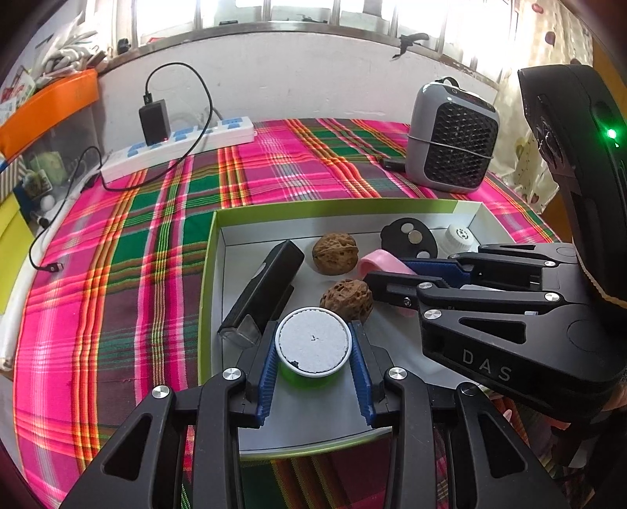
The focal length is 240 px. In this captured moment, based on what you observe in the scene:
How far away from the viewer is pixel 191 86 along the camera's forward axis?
0.334 metres

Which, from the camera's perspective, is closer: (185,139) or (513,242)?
(513,242)

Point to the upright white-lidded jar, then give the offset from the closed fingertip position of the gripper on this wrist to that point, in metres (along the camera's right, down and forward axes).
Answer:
(312, 342), offset (0.000, -0.001, -0.027)

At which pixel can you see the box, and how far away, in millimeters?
(211,250), 135 millimeters

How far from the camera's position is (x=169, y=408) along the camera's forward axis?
0.188ft

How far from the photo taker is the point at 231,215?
0.514 ft

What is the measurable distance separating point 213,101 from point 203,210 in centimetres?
34.3

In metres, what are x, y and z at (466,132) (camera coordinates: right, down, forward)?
(0.169, -0.149, 0.197)

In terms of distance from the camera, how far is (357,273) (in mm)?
162

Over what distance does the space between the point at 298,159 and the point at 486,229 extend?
23.2cm

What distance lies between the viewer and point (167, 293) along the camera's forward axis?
0.485 feet

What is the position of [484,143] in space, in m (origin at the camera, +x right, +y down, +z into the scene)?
(0.199, -0.143, 0.201)

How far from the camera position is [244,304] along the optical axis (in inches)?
4.59

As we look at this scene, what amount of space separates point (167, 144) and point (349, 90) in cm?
39.0

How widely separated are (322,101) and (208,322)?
50.8 centimetres

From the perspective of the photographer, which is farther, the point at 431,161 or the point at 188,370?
the point at 431,161

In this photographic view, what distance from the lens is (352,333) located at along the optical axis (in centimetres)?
10.7

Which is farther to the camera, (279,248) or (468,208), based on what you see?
(468,208)

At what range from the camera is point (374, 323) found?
14.4 centimetres
